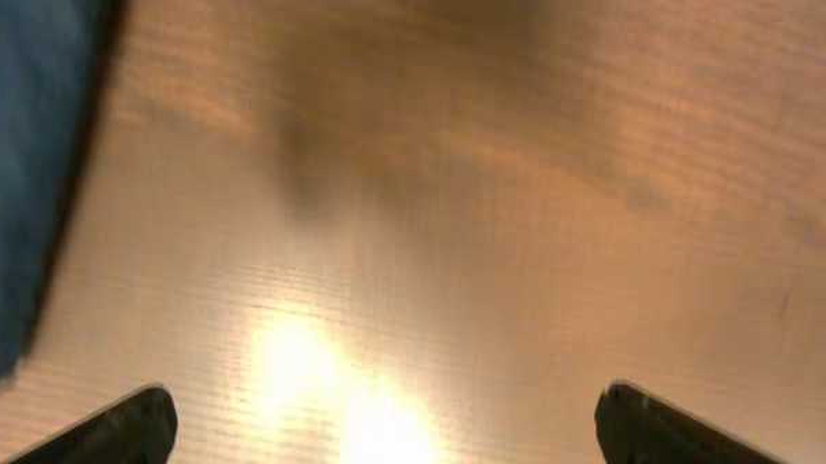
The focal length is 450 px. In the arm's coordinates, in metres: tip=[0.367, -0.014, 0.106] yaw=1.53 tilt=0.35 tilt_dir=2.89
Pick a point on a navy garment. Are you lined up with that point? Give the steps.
Navy garment: at (20, 43)
Where the gripper would land: (366, 293)
Offset right in the picture ≈ -0.121 m
Offset up in the picture ≈ 0.095 m
Picture right, in the arm's axes = (cos(yaw), sin(yaw)) = (cos(1.53), sin(1.53)) = (0.041, 0.999)
Picture up, in the arm's axes = (-sin(yaw), cos(yaw)) = (-0.999, 0.041)
Move = offset right * picture right + offset up * picture up = -0.121 * (0.041, 0.999) + 0.095 * (-0.999, 0.041) = (-0.100, -0.117) m
Target = tip + move = (0.367, -0.014) + (-0.100, -0.117) = (0.267, -0.131) m
Distance to move = sqrt((-0.100)^2 + (-0.117)^2) = 0.154 m
Lined up (within 0.02 m)? 0.154 >= 0.02, so no
